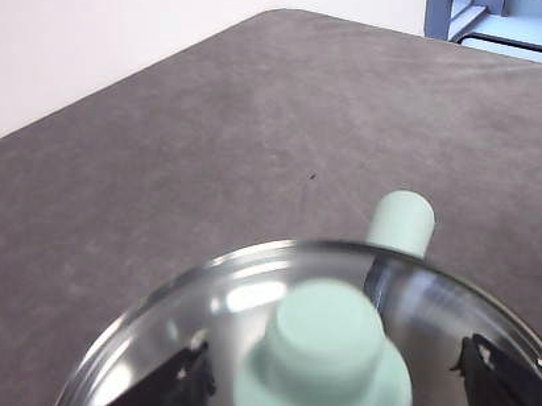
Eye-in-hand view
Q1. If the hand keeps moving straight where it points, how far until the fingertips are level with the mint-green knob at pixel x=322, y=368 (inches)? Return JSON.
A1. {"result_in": 0.8}

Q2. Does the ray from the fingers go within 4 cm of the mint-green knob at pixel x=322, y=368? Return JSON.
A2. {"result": true}

